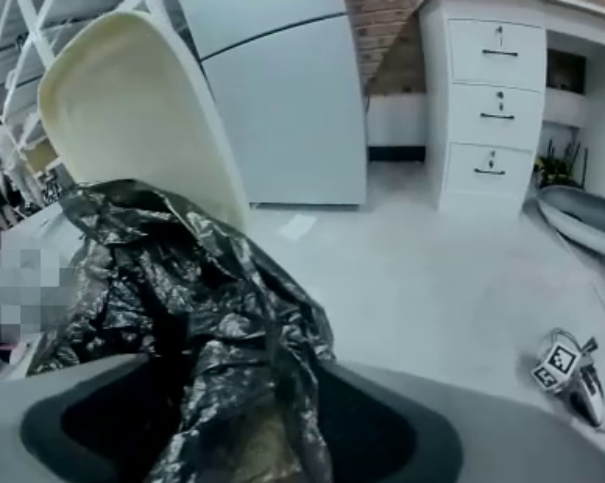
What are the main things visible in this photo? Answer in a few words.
Black plastic bag, cream lid, fridge, drawers, gripper
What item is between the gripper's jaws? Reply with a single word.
Bag
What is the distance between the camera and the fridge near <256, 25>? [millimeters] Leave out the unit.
587
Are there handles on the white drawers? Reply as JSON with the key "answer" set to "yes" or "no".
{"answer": "yes"}
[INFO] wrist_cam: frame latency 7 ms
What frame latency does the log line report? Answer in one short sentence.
The reported frame latency is 7 ms.
